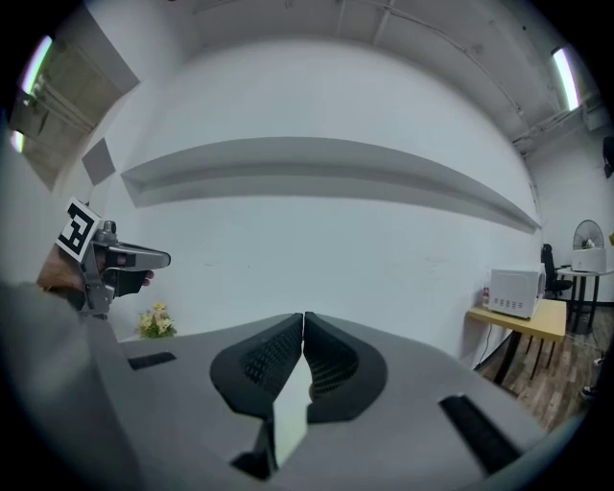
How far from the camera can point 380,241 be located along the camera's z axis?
583 mm

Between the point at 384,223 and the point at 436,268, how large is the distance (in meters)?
0.39

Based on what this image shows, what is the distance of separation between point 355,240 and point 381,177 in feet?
1.11

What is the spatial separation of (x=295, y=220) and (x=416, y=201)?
23.96 inches

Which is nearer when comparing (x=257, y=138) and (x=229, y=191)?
(x=257, y=138)

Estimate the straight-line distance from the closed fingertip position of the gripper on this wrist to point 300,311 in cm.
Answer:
48.1

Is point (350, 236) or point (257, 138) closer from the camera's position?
point (257, 138)

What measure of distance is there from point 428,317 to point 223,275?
98.9cm

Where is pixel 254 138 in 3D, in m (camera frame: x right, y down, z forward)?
(-0.184, -0.365, 0.425)

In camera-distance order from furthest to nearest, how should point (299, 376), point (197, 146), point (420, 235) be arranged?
point (420, 235), point (299, 376), point (197, 146)

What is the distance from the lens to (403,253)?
584 millimetres

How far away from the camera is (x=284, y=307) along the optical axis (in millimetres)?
535

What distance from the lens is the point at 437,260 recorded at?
1.946ft

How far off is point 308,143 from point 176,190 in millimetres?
675

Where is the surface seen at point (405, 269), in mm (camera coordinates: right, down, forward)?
(441, 121, 577)

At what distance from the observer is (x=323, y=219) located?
57.8cm

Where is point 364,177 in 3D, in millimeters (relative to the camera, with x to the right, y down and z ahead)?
(258, -299, 607)

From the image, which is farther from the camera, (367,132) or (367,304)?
(367,304)

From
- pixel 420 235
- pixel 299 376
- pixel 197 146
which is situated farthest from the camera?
pixel 420 235

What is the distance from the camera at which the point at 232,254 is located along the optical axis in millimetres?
544

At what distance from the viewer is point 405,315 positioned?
55.7 centimetres

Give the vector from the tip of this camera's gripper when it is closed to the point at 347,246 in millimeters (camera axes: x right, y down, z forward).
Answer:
(169, -38, 465)

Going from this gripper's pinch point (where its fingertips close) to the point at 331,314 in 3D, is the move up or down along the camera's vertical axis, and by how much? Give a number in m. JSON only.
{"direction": "down", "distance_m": 0.231}

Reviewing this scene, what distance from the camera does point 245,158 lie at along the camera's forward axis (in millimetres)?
539

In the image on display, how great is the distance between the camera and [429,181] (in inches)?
24.80

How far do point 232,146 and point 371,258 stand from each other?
0.71m

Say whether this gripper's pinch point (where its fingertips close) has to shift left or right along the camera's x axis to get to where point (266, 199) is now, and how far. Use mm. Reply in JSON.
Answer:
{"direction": "left", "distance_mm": 164}
